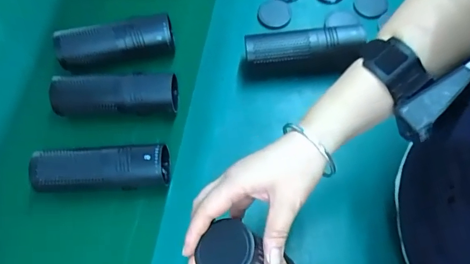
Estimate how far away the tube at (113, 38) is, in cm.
59.1
